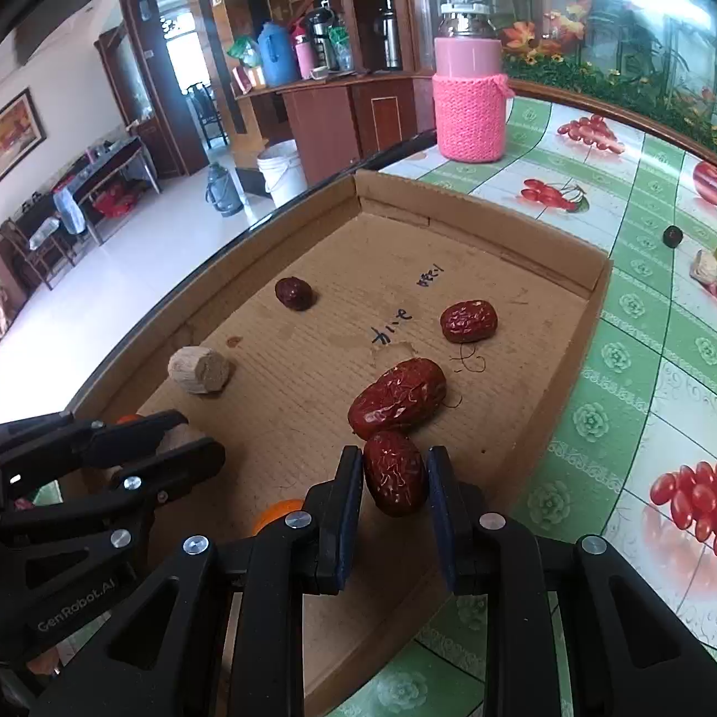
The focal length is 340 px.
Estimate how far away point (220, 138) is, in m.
3.111
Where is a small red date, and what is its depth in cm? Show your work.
Location: (469, 321)
Edge pixels: (440, 325), (497, 318)
Apparent span = √((497 - 440)² + (325 - 318)²) = 57 px
Real span ≈ 3.0 cm
Depth = focal length · real span / apparent span = 340 · 3.0 / 57 = 17.9 cm
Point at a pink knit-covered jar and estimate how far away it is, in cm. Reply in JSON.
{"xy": [471, 105], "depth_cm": 24.9}
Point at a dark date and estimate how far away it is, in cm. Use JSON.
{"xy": [294, 294], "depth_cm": 19.1}
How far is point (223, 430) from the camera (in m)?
0.161
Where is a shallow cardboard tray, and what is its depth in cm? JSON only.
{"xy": [595, 276], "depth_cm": 16.7}
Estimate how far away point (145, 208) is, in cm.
234.7
